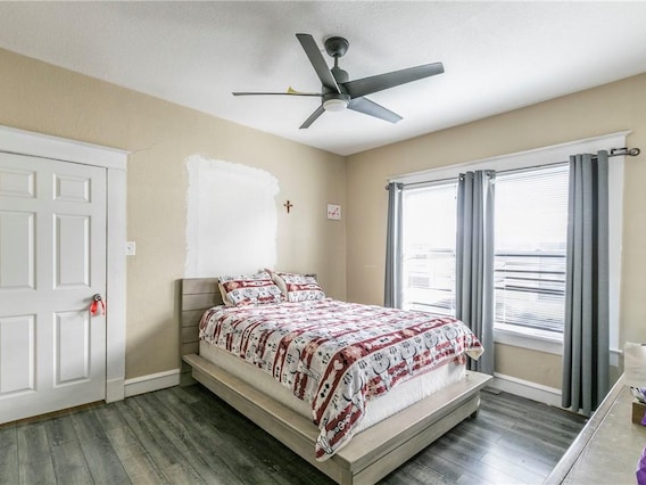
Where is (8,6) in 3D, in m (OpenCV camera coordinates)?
(-1.90, -1.43, 1.96)

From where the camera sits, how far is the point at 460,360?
2687 millimetres

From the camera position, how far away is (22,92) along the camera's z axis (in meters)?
2.45

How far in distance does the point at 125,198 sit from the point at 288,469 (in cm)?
252

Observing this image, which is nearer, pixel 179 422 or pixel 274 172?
pixel 179 422

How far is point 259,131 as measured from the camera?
397 centimetres

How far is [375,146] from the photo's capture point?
180 inches

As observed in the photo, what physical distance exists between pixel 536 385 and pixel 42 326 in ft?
13.8

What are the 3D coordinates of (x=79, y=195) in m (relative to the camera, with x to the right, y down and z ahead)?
(-2.01, -0.39, 2.69)

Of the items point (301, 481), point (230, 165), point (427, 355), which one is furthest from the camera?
point (230, 165)

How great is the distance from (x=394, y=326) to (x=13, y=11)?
127 inches

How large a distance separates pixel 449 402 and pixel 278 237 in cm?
259

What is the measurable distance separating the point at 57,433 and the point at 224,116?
10.1 ft

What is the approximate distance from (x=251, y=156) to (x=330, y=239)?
161cm

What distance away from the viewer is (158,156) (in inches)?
124

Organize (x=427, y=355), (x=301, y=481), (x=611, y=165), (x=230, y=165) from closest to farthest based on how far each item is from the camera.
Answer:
(x=301, y=481)
(x=427, y=355)
(x=611, y=165)
(x=230, y=165)

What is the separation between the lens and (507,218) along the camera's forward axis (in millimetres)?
3431

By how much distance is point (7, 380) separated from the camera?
237cm

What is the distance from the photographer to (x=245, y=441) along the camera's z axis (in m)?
2.30

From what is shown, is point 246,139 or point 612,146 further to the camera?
point 246,139

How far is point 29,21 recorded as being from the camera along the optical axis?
2087 millimetres

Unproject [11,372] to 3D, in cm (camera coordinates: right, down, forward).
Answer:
(-230, 96, 239)

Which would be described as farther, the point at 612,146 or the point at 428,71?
the point at 612,146
